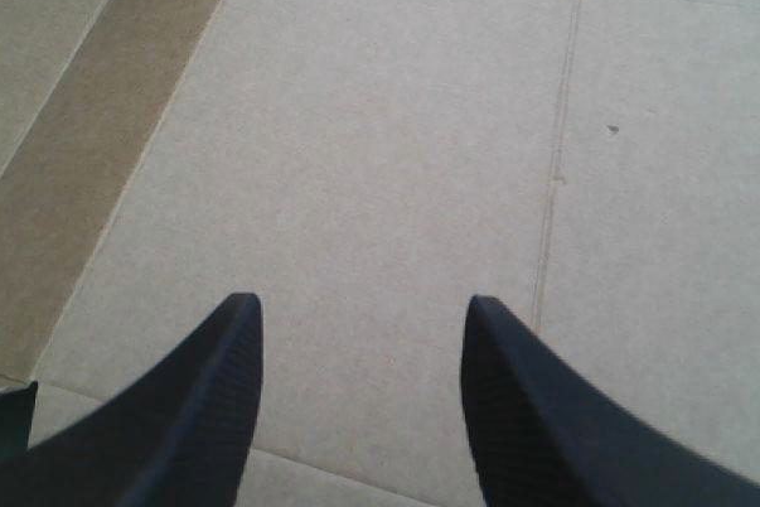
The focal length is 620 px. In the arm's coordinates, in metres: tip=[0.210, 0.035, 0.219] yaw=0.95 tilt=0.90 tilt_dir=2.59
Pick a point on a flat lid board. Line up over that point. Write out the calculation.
Flat lid board: pixel (369, 116)
Spot straight below the gripper: (383, 440)
Offset right in the picture ≈ -0.005 m
Offset up in the picture ≈ 0.151 m
Picture right, in the arm's axes = (cos(yaw), sin(yaw)) = (cos(0.95), sin(0.95)) = (0.582, 0.813)
Picture up, in the arm's axes = (-sin(yaw), cos(yaw)) = (-0.813, 0.582)
Move = offset right × picture right + offset up × picture up = -0.005 × (0.582, 0.813) + 0.151 × (-0.813, 0.582) = (-0.126, 0.084) m
New position = tip + move = (0.210, 0.035) + (-0.126, 0.084) = (0.084, 0.119) m
Distance to move = √((-0.126)² + 0.084²) = 0.151 m
Lined up to begin with (within 0.02 m)? 0.151 ≥ 0.02, so no
